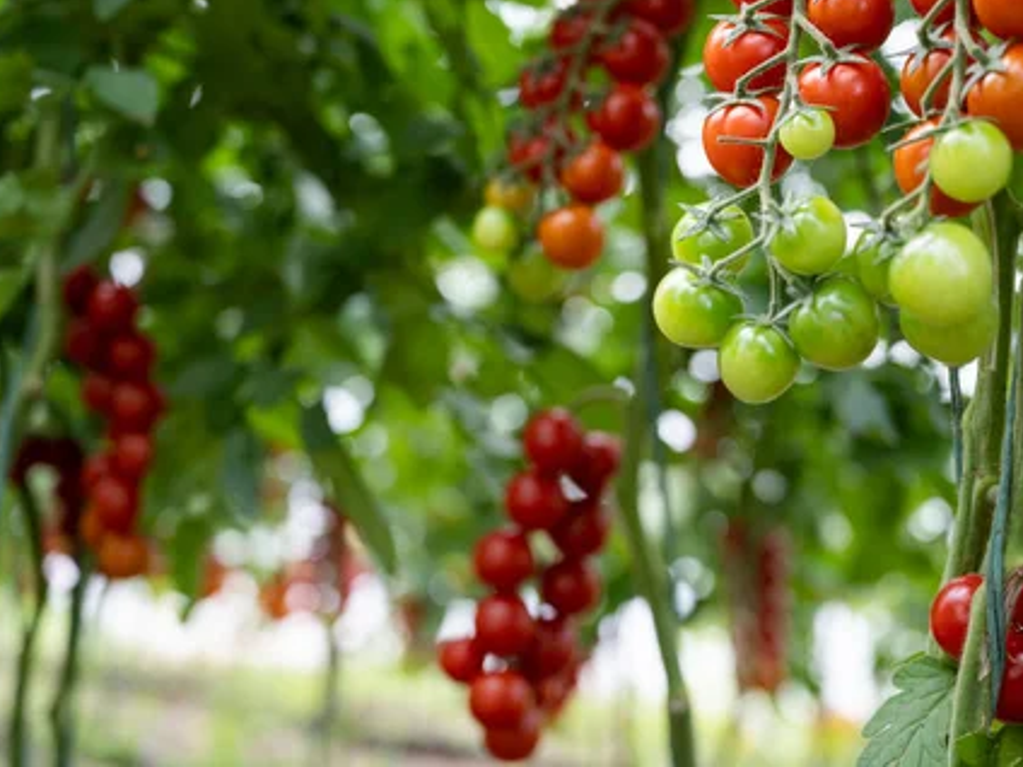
* **depth reading for the tomato cluster at column 565, row 587:** 1235 millimetres
* **the green cherry tomato at column 942, row 276 camera distance:** 626 millimetres
* **the bunch of red tomatoes hanging at column 848, row 107 z-depth:** 706 millimetres
